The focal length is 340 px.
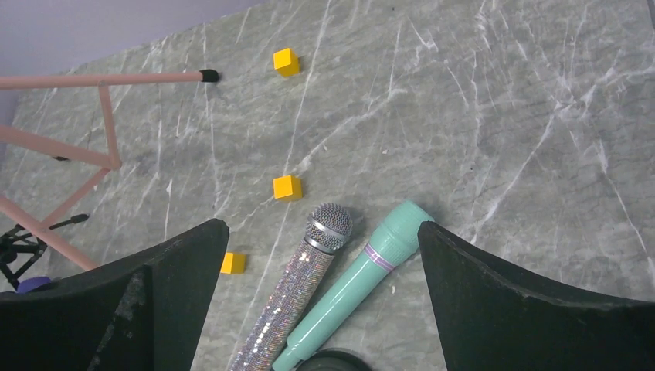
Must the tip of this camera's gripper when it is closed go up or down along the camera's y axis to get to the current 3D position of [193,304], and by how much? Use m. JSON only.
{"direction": "down", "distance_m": 0.023}

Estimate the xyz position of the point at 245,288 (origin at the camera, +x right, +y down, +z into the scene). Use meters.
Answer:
(-0.111, 0.132, 0.422)

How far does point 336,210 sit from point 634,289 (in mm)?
269

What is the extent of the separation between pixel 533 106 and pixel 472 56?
0.290 feet

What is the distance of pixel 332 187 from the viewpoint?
1.335ft

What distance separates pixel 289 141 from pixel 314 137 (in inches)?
1.47

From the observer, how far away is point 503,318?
0.242 feet

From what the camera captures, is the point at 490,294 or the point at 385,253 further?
the point at 385,253

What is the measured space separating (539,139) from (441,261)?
28.3cm

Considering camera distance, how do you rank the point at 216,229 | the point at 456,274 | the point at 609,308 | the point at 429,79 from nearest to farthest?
1. the point at 609,308
2. the point at 456,274
3. the point at 216,229
4. the point at 429,79

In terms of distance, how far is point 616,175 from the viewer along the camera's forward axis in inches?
11.88

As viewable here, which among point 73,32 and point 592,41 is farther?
point 73,32

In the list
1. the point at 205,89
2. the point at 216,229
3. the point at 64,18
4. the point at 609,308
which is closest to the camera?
the point at 609,308

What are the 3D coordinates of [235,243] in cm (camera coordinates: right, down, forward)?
(-12.9, 7.8, 44.3)

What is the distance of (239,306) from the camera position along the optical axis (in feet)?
1.38

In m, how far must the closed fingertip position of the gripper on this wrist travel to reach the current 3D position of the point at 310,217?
0.21

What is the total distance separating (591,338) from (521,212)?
1.014ft

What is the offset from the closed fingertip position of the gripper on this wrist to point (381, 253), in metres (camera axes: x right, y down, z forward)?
(0.052, 0.049, 0.178)

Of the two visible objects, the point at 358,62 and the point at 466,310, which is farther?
the point at 358,62

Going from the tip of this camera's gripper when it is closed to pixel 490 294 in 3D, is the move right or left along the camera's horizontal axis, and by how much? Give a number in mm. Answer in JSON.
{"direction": "right", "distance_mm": 44}

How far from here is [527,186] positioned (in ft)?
1.07

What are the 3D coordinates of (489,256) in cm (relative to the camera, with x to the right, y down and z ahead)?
(4.6, 2.2, 9.9)

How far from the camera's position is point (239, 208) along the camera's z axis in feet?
1.48

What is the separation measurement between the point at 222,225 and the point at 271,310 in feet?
0.79

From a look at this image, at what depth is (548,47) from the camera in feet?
1.14

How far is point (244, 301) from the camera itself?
0.42 m

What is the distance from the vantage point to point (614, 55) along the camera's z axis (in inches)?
12.75
